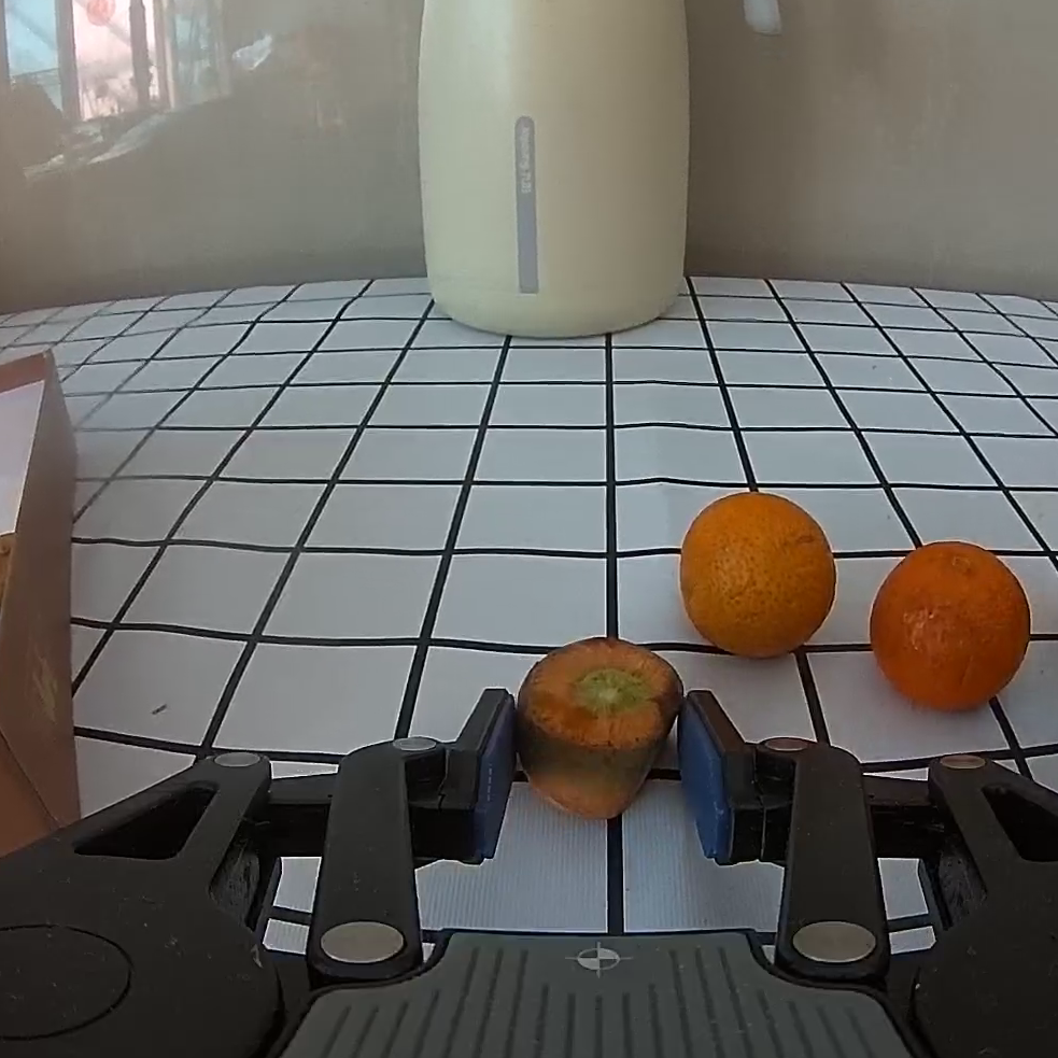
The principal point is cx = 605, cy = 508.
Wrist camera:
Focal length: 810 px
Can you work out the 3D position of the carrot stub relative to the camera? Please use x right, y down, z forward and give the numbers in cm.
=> 0.0, 3.6, 13.4
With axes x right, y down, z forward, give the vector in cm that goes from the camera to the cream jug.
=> -2.0, -16.5, 31.3
